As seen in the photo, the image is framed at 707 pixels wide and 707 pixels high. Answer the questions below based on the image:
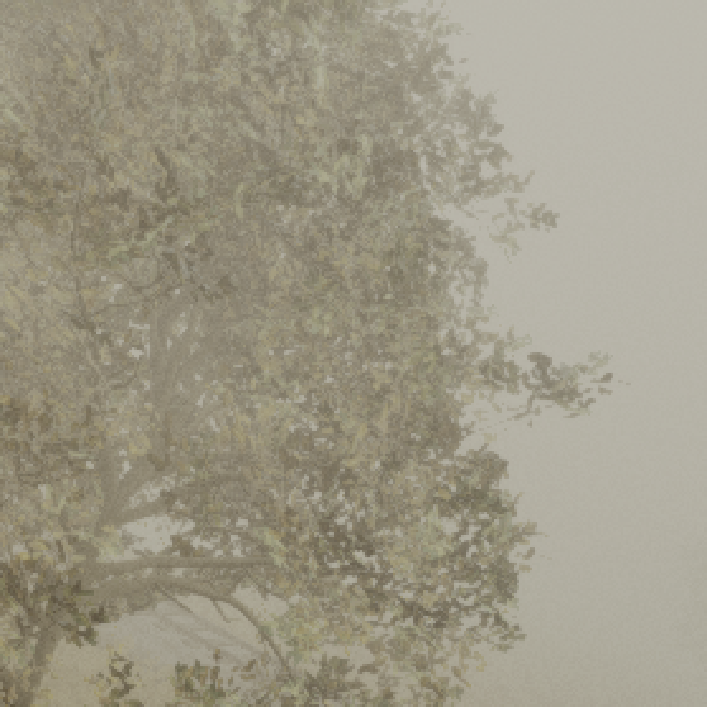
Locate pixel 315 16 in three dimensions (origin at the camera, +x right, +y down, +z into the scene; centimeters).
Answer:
(-26, -241, 642)

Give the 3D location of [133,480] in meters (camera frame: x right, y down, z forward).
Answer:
(-2.63, 1.59, 9.72)

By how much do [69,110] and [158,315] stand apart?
111 inches

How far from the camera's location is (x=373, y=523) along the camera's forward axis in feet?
26.7

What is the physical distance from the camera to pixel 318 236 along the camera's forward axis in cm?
680

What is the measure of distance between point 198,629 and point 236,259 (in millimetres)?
15724

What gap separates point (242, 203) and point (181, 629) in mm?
16394

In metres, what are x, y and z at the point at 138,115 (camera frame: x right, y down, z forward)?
(-1.82, -1.95, 7.36)

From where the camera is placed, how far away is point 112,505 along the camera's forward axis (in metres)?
9.55

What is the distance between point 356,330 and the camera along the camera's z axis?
7935mm

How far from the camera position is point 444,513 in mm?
8392

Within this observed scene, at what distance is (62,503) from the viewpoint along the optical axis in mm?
9175

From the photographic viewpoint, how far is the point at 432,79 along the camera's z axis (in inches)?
353

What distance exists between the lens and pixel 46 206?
6370 millimetres

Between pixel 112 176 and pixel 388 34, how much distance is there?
3362 millimetres
